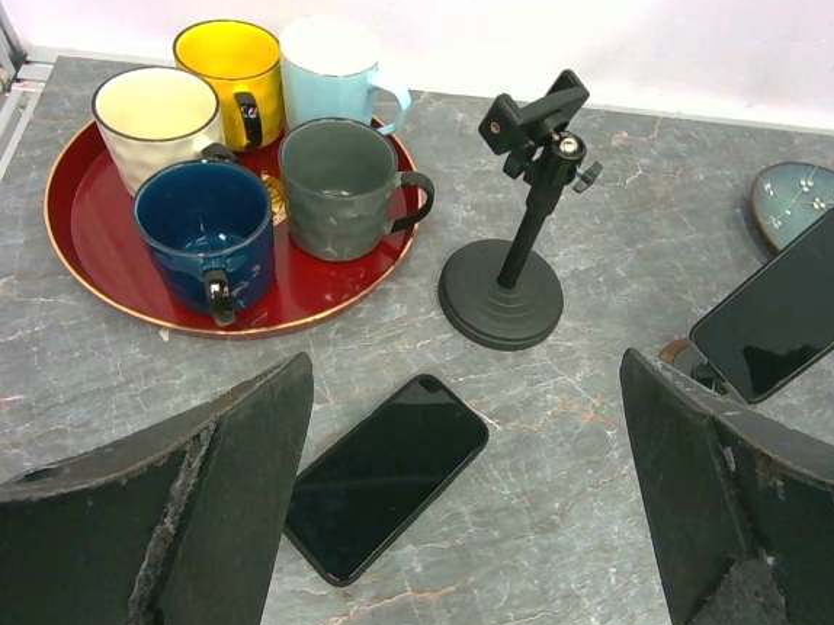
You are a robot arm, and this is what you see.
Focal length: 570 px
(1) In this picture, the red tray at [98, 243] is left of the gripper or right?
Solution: left
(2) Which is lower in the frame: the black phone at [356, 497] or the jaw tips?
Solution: the black phone at [356, 497]
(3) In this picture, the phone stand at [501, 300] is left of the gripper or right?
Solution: right
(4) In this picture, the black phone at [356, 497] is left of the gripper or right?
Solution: left
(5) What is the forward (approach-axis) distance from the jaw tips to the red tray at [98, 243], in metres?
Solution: 0.240 metres
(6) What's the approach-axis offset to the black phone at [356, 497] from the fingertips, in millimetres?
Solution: 57 millimetres
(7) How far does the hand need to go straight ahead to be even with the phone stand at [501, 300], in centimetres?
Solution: 22.6 centimetres
